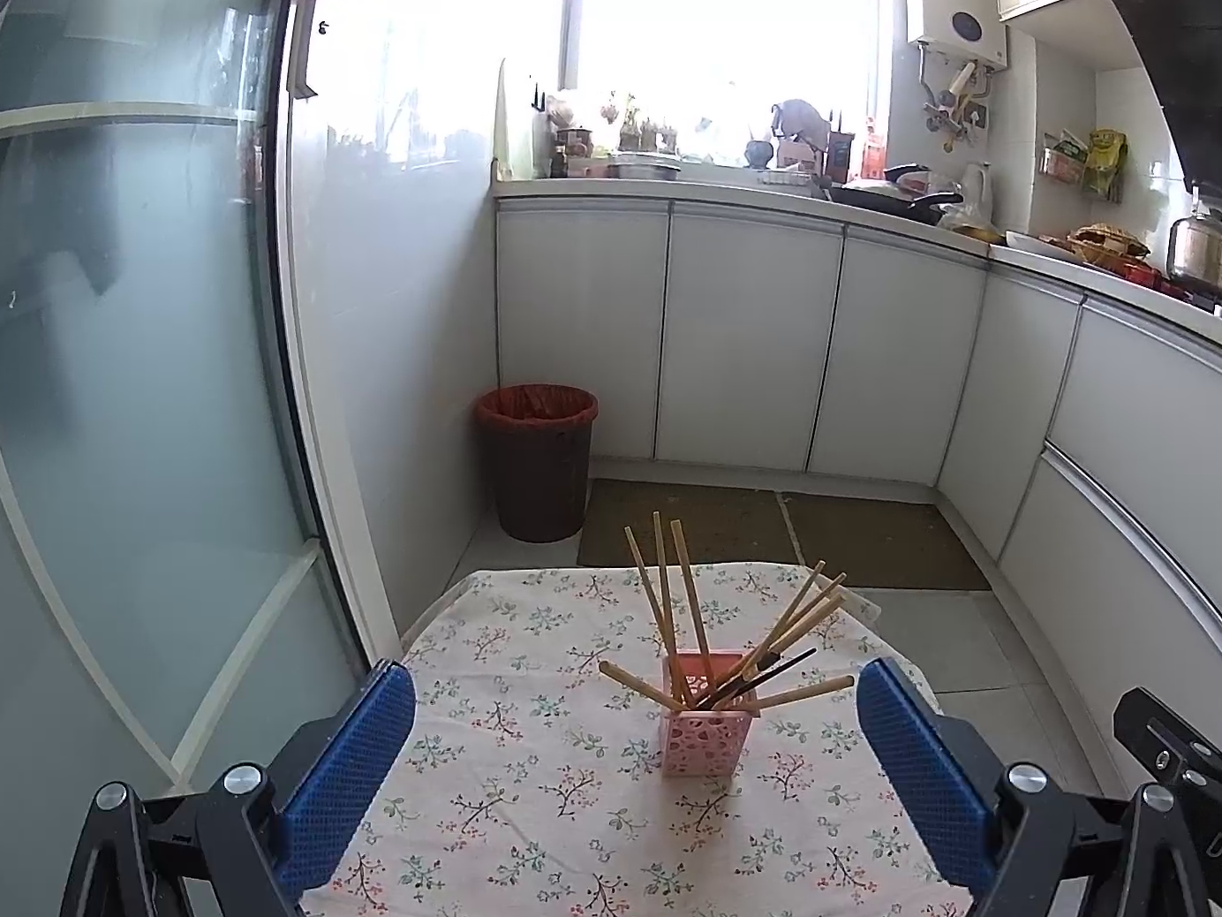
Which direction in the image, down or up, should the brown waste bin at pixel 533,428 be moved toward the pink holder at pixel 700,739?
1) down
2) up
Answer:
1
Does the brown waste bin at pixel 533,428 measure more than 4.6 in in width?
1) Yes
2) No
Answer:
1
which direction in depth does the pink holder at pixel 700,739 travel to get to the brown waste bin at pixel 533,428: farther from the camera or closer to it?
1) farther
2) closer
Answer:
1
